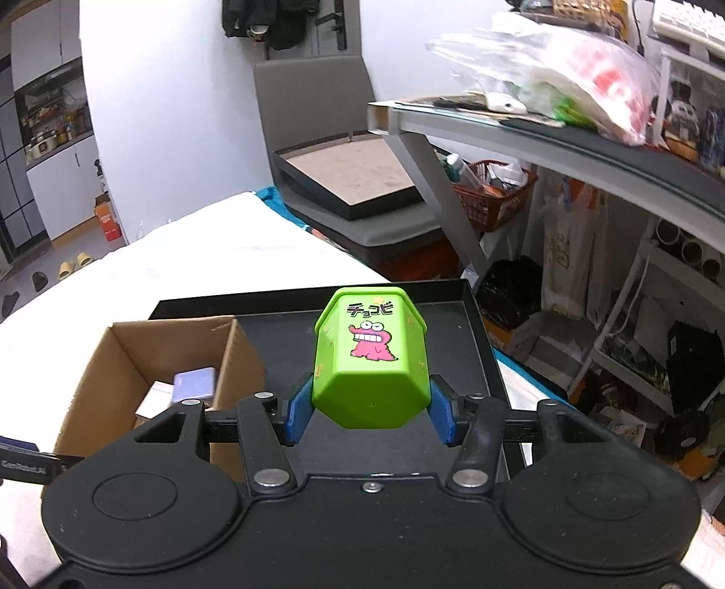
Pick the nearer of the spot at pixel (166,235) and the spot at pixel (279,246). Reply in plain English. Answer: That would be the spot at pixel (279,246).
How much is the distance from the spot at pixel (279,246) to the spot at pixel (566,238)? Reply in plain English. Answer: The distance is about 49.3 cm.
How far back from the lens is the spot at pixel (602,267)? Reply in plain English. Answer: 48.8 cm.
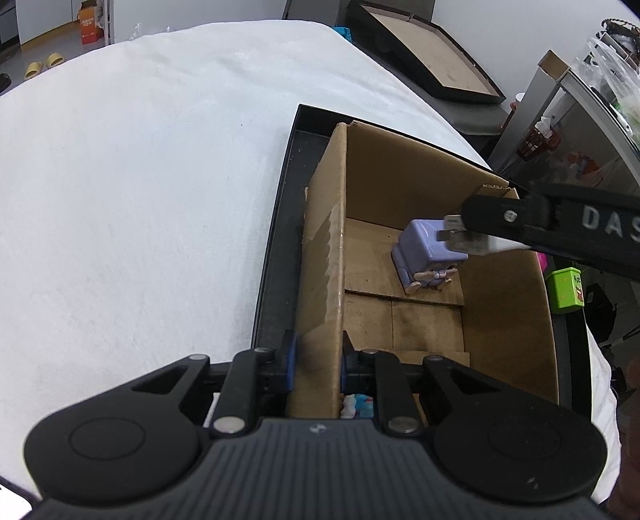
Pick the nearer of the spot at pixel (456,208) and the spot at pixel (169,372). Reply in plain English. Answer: That would be the spot at pixel (169,372).
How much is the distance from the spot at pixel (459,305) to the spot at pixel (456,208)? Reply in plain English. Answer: The distance is about 8.3 cm.
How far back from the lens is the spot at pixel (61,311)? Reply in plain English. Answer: 15.5 cm.
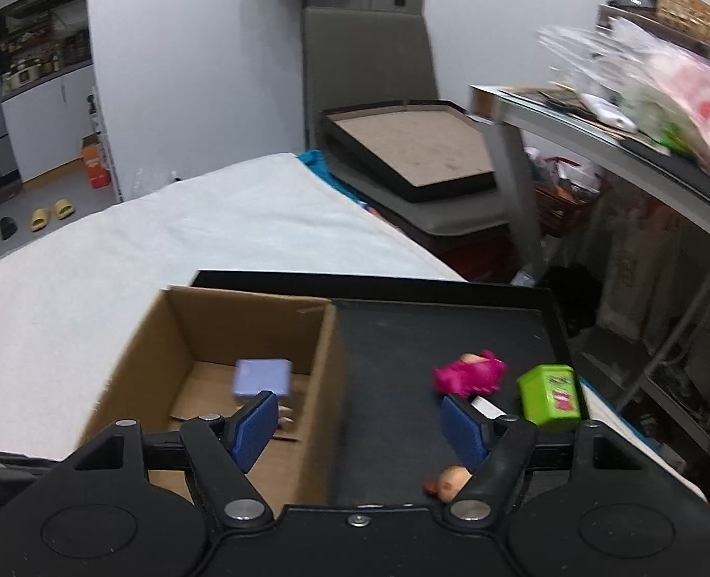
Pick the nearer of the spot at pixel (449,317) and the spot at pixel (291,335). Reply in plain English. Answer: That would be the spot at pixel (291,335).
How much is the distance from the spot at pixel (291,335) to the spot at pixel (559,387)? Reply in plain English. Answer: The distance is about 22.6 cm.
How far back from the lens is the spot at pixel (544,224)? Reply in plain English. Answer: 57.9 cm.
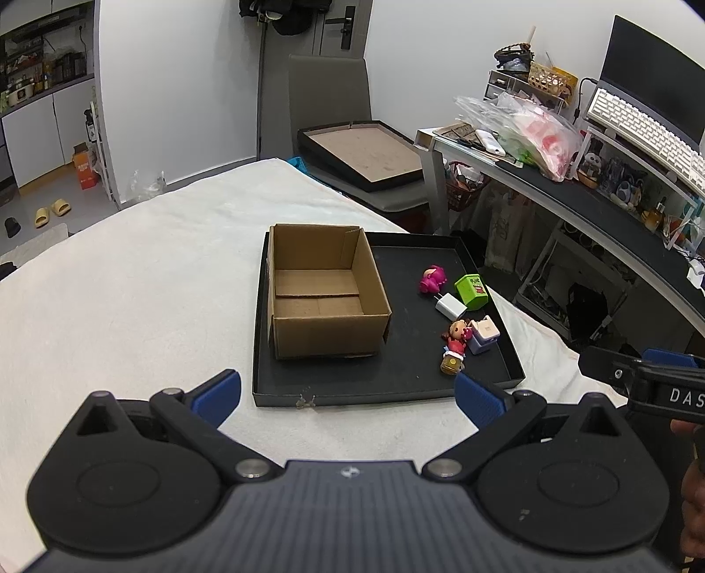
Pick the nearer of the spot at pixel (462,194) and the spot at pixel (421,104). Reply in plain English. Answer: That would be the spot at pixel (462,194).
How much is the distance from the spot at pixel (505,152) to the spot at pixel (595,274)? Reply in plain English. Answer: The distance is about 56.8 cm.
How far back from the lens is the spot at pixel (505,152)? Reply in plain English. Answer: 56.9 cm.
